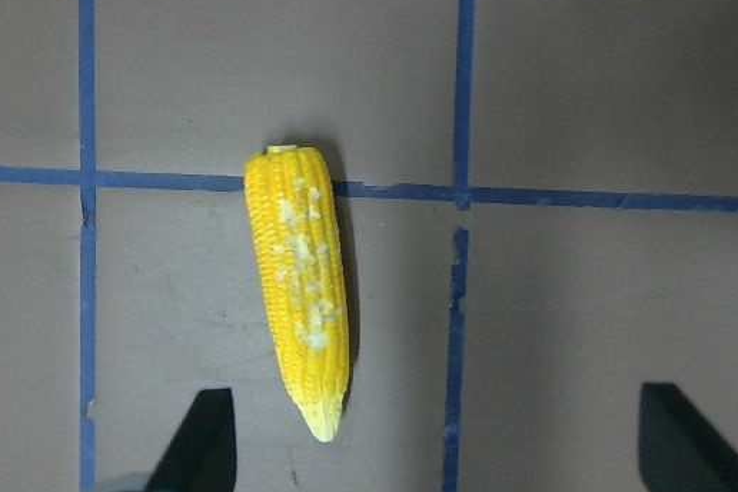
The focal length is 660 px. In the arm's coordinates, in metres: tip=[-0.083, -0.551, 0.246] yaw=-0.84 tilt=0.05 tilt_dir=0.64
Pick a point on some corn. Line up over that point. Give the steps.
Corn: at (288, 183)
Going straight down, the gripper lands at: (401, 229)
Gap right in the image ≈ -0.065 m
Gap up in the image ≈ 0.035 m
Image right, in the arm's axes = (cos(yaw), sin(yaw)) = (cos(-0.84), sin(-0.84)) = (0.667, -0.745)
Image up, in the arm's axes = (-sin(yaw), cos(yaw)) = (0.745, 0.667)
Move = gap right × image right + gap up × image up = -0.065 × (0.667, -0.745) + 0.035 × (0.745, 0.667) = (-0.017, 0.072) m
New position = tip + move = (-0.083, -0.551) + (-0.017, 0.072) = (-0.100, -0.479) m
Distance to move = √((-0.017)² + 0.072²) = 0.074 m
Lined up before moving (within 0.02 m)? 0.074 ≥ 0.02, so no
